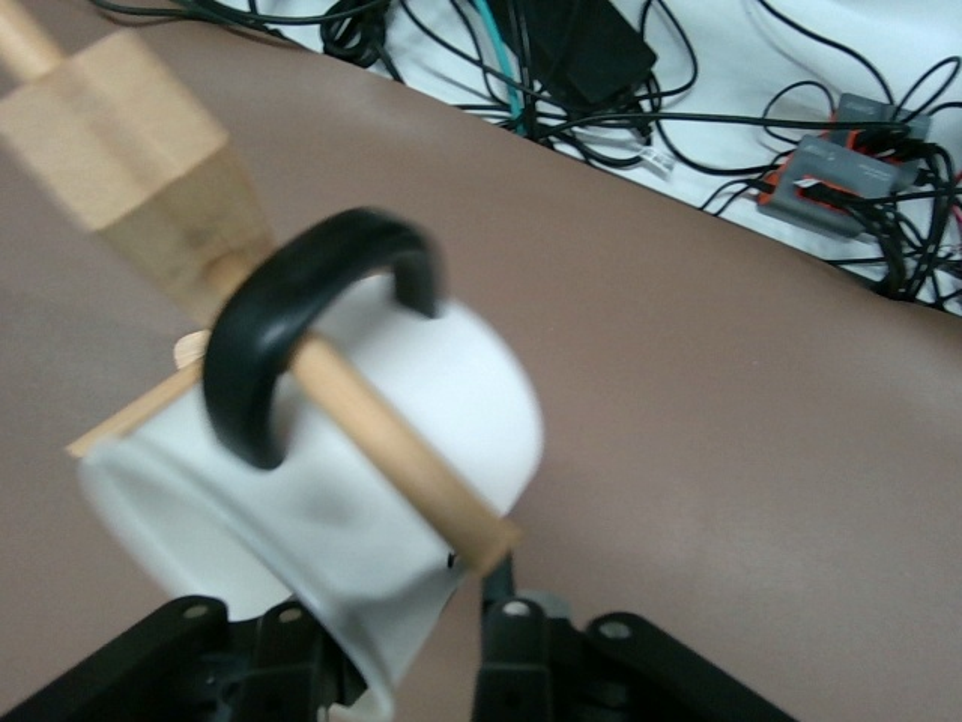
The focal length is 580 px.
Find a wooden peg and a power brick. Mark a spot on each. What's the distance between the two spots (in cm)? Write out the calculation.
Wooden peg: pixel (399, 459), depth ≈ 10.3 cm
Power brick: pixel (629, 84), depth ≈ 50.5 cm
Gap in the image plane ≈ 29.8 cm
Depth gap = 50.5 - 10.3 = 40.2 cm
Total distance = sqrt(gap in the image plane^2 + depth gap^2) = sqrt(29.8^2 + 40.2^2) = 50.0 cm
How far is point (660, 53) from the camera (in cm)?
53.3
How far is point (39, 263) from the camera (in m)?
0.40
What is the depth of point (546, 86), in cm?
49.3
